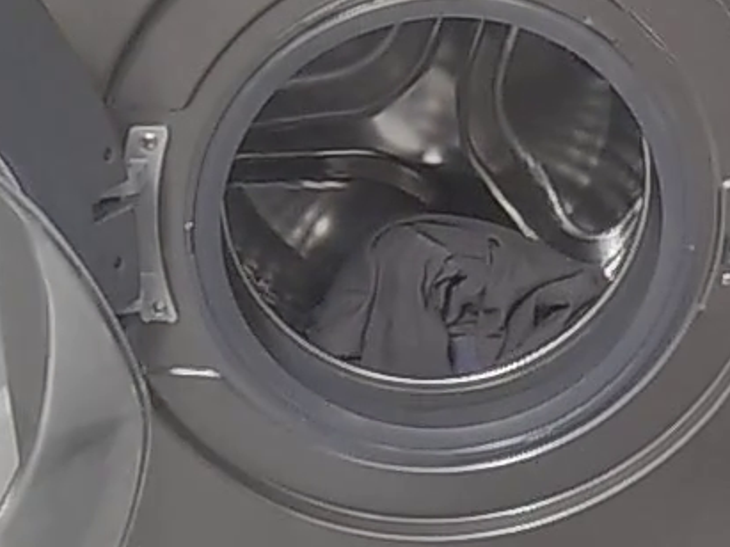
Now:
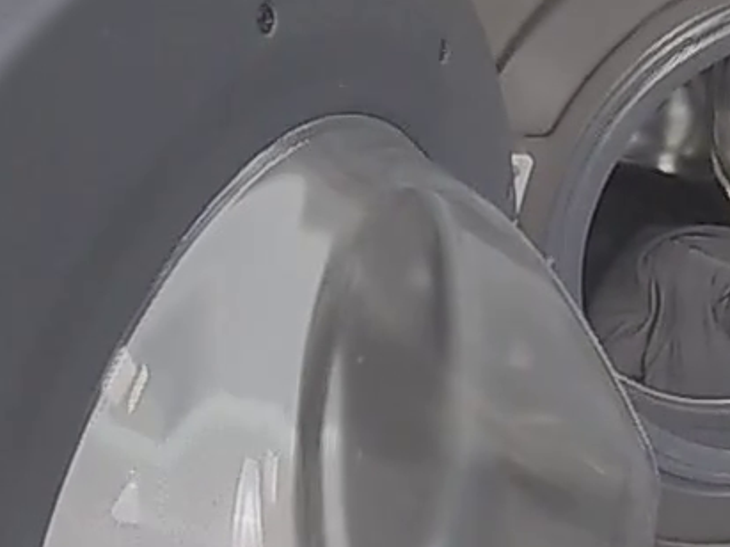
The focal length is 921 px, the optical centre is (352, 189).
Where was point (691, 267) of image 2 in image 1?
[411, 251]
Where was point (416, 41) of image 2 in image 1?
out of view
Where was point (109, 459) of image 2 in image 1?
out of view
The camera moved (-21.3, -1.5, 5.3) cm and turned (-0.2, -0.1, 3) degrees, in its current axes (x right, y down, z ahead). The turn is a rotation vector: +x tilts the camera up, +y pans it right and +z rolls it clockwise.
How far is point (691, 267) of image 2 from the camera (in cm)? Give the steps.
Match in image 1: (411, 251)
Lens distortion: too large to triangulate
Estimated depth ~ 69.9 cm
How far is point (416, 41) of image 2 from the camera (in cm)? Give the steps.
Match in image 1: out of view, so can't triangulate
Estimated depth ~ 32.0 cm
